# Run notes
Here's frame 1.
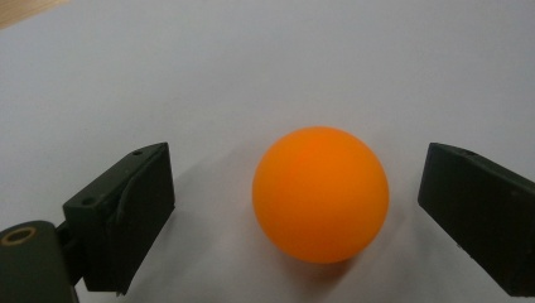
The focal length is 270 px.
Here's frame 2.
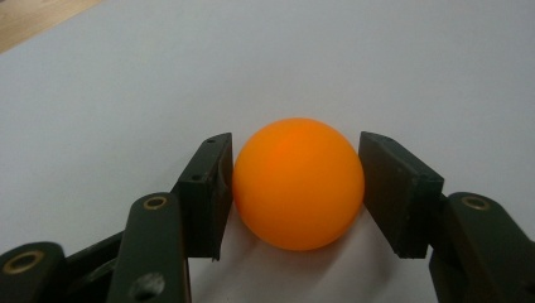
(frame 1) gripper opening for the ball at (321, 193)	40 mm
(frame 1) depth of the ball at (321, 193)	72 mm
